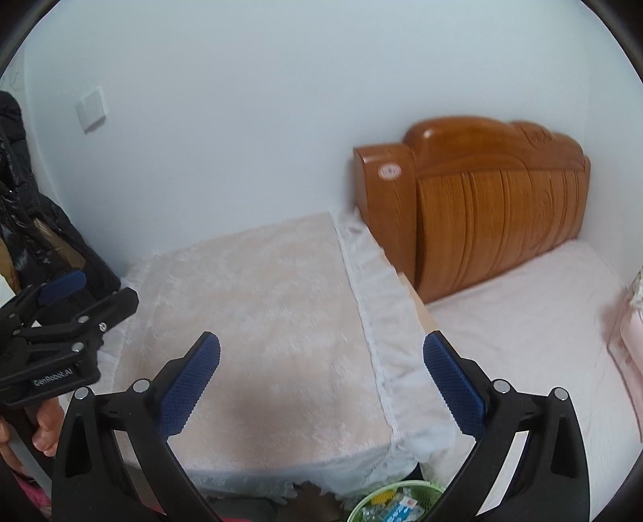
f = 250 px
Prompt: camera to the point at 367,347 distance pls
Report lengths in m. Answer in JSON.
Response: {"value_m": 0.368}

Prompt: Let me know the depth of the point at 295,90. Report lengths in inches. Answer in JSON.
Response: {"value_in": 18.7}

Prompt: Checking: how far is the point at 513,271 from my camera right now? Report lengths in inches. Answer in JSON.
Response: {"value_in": 31.9}

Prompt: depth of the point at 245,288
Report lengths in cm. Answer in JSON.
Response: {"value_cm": 50.6}

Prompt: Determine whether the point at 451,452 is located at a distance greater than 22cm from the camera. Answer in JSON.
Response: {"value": true}

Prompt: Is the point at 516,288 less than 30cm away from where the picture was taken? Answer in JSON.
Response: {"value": false}

